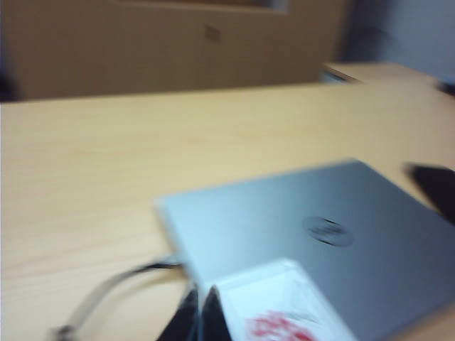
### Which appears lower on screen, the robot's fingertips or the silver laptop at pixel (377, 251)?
In the 2D image, the robot's fingertips appear lower than the silver laptop at pixel (377, 251).

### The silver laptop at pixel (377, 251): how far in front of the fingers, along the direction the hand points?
195 mm along the approach axis.

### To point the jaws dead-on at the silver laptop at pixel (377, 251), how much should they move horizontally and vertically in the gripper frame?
Go 159 mm to the right and 161 mm down.

